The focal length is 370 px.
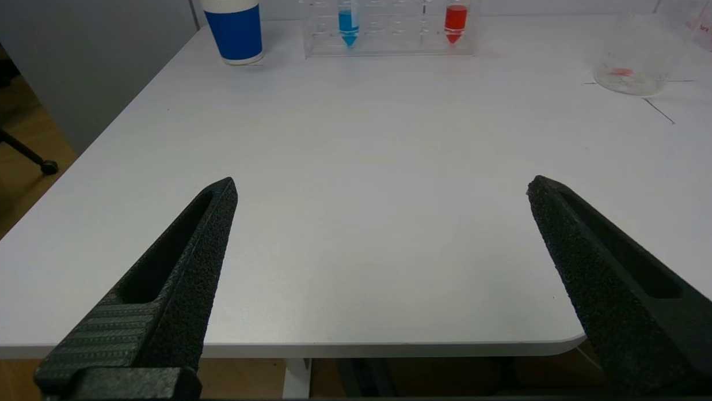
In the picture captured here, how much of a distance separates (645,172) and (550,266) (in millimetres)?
161

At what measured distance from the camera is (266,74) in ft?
1.643

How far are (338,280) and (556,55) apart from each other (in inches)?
18.97

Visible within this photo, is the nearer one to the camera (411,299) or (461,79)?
(411,299)

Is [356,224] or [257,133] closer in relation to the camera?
[356,224]

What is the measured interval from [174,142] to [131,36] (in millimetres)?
529

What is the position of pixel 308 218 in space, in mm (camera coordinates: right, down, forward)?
(-38, 14, 298)

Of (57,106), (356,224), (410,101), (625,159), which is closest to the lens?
(356,224)

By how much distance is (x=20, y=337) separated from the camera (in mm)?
230

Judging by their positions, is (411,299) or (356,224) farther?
(356,224)

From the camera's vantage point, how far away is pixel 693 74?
1.533 ft

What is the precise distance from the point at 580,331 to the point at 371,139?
0.797 feet

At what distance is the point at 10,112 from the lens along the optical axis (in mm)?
2016

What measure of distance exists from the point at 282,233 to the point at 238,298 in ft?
0.200

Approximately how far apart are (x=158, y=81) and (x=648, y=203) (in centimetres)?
56.2

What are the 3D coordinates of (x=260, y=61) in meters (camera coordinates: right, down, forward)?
(-0.139, -0.202, 0.537)

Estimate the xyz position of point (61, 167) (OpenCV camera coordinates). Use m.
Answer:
(-1.336, -0.150, 1.665)

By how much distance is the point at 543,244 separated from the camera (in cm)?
27.1

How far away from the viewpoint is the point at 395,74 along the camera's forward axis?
1.610 ft

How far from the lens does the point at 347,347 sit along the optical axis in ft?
0.726

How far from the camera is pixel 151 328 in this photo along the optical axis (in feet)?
0.221

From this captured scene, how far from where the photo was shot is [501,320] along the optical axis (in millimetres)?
228

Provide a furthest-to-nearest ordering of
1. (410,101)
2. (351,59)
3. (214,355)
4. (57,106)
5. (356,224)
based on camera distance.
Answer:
(57,106) → (351,59) → (410,101) → (356,224) → (214,355)
